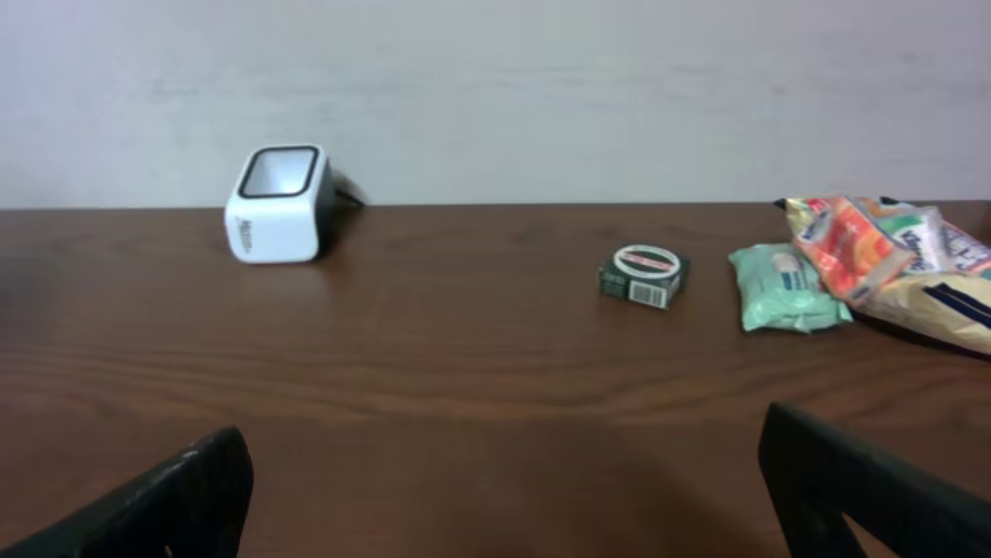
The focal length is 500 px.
To be level with the small dark green box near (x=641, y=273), the gripper must still advance 32.0 centimeters.
Laterally, the small dark green box lies away from the gripper tips by 12.6 centimeters right.
The lateral correction needed for the colourful snack bag near (x=858, y=258) is to the right.
